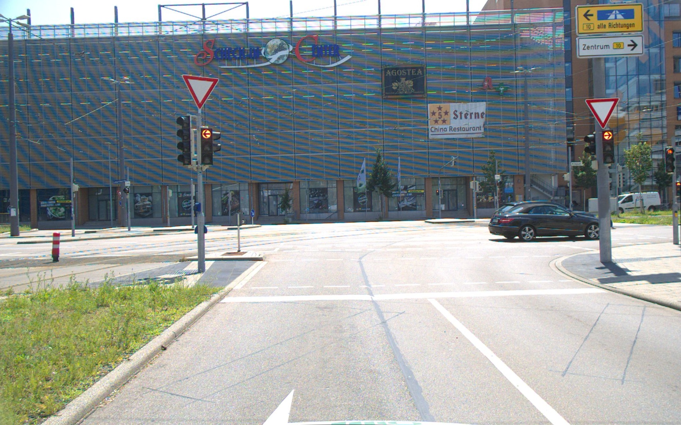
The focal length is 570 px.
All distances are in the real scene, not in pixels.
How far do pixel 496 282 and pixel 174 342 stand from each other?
23.0ft

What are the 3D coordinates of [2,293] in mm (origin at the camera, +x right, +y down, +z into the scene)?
(-6018, 1416, 10037)

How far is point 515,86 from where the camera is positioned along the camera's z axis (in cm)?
6861

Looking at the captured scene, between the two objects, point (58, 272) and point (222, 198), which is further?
point (222, 198)

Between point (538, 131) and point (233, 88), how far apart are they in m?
37.0

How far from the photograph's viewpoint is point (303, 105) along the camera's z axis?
227 feet

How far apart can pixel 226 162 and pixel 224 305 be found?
6194 centimetres

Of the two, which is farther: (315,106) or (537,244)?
(315,106)

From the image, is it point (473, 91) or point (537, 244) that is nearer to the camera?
point (537, 244)

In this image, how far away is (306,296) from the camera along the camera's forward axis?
32.1 ft

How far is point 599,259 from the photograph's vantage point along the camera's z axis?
15.1m

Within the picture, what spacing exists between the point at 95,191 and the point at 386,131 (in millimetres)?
37107

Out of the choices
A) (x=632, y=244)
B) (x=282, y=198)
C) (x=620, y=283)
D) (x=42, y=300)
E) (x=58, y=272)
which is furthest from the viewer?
(x=282, y=198)

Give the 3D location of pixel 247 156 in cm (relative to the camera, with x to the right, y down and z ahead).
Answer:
(-1195, -603, 6918)

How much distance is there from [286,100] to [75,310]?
6256cm

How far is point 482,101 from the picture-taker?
6877 cm

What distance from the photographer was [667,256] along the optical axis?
1466 cm

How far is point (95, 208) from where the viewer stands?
72.0 m

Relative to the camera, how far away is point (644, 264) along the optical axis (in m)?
13.4

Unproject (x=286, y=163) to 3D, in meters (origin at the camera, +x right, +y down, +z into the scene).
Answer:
(-7.15, -5.28, 69.18)

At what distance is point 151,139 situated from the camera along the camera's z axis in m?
69.4

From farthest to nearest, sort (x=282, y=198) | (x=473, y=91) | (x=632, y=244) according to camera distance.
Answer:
(x=473, y=91) > (x=282, y=198) > (x=632, y=244)

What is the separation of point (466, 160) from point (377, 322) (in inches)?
2489
